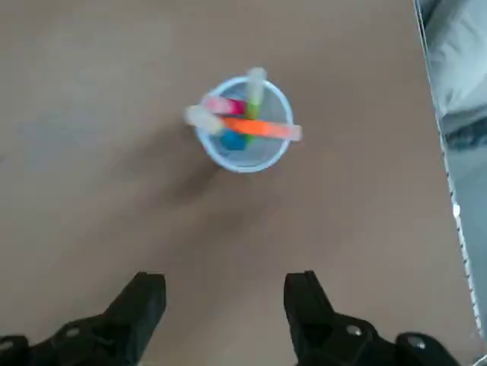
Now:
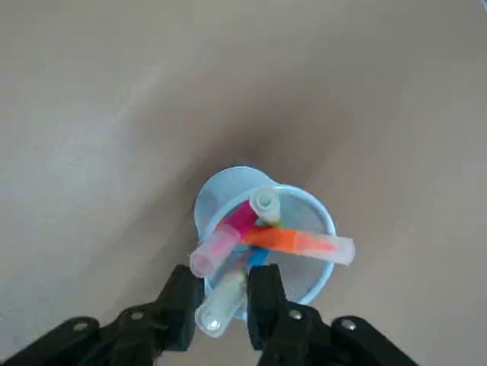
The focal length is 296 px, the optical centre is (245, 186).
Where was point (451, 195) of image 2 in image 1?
[374, 166]
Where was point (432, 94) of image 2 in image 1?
[377, 87]
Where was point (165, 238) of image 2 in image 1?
[169, 122]
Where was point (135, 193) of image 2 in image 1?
[158, 80]
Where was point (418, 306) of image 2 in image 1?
[333, 244]
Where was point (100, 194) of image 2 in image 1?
[134, 72]
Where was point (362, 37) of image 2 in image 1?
[340, 31]
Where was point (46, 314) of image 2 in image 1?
[63, 150]
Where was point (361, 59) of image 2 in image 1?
[336, 45]
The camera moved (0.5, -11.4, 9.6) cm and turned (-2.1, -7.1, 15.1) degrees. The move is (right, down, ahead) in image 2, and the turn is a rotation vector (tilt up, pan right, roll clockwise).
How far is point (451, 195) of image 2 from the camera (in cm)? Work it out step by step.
In image 1: (374, 166)
Lens distortion: small
Without the rotation = (374, 166) rotated by (2.1, 7.1, -15.1) degrees = (409, 113)
Shift in y = 113 − 195 = -82 px
Pixels from centre = 113 − 186 = -73 px
Depth = (focal length × move down − pixels from centre × move ahead) ÷ shift = (296 × (-11.4) − (-73) × 9.6) ÷ (-82) = (-3374.4 − (-700.8)) ÷ (-82) = -2673.6 ÷ (-82) = 32.6 cm
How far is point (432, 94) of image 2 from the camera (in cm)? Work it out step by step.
In image 1: (377, 87)
Lens distortion: small
Without the rotation = (377, 87) rotated by (2.1, 7.1, -15.1) degrees = (391, 30)
Shift in y = 30 − 94 = -64 px
Pixels from centre = 30 − 186 = -156 px
Depth = (focal length × move down − pixels from centre × move ahead) ÷ shift = (296 × (-11.4) − (-156) × 9.6) ÷ (-64) = (-3374.4 − (-1497.6)) ÷ (-64) = -1876.8 ÷ (-64) = 29.3 cm
